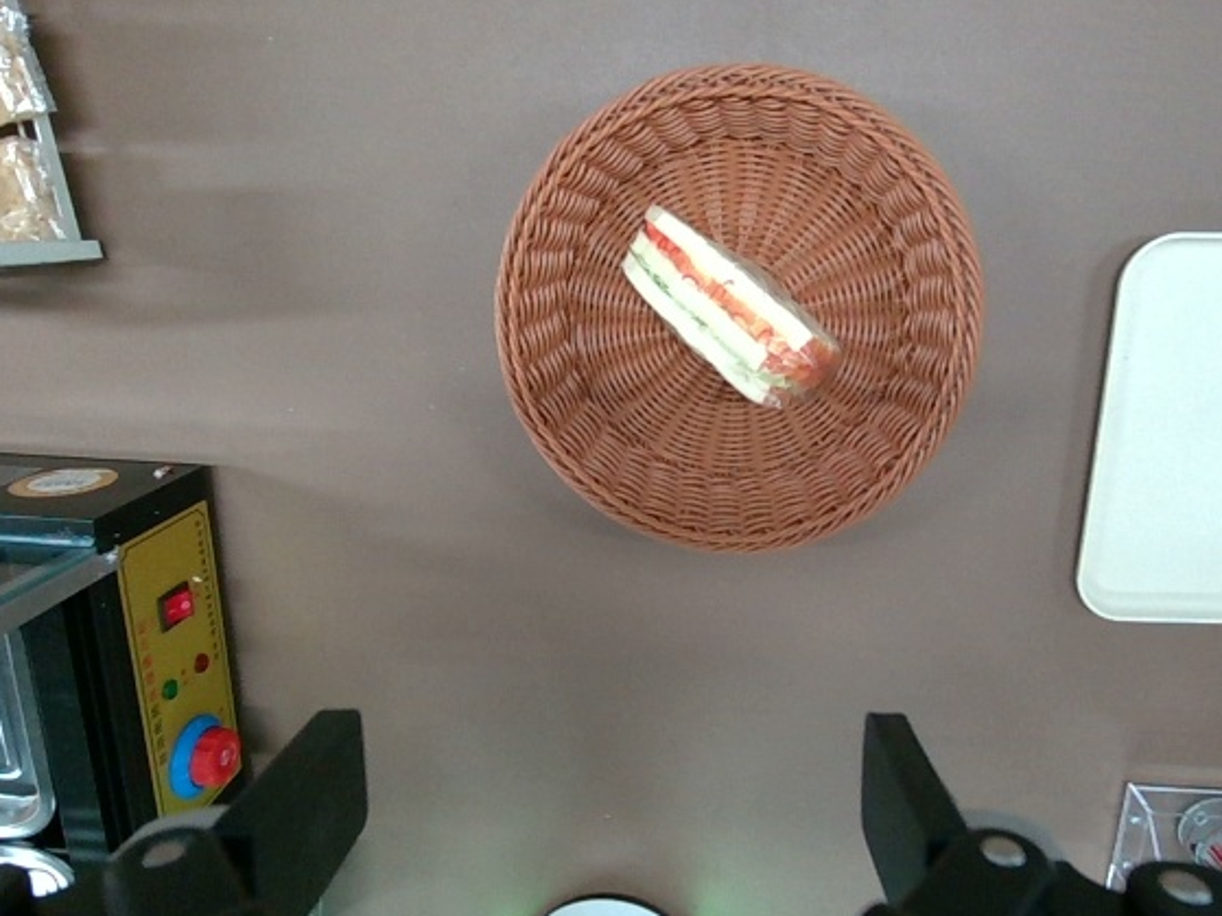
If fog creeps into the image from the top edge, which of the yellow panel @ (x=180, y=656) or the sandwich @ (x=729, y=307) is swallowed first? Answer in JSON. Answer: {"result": "the sandwich"}
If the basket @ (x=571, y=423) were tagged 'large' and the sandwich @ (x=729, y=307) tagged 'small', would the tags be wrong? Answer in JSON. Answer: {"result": "no"}
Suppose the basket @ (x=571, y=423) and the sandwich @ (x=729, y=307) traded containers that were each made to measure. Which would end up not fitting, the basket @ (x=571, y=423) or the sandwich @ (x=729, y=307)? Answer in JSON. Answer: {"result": "the basket"}
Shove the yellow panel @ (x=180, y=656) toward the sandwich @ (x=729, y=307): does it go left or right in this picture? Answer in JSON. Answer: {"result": "right"}
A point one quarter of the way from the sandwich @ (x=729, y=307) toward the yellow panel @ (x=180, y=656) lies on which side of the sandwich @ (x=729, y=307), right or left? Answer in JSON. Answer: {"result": "left"}
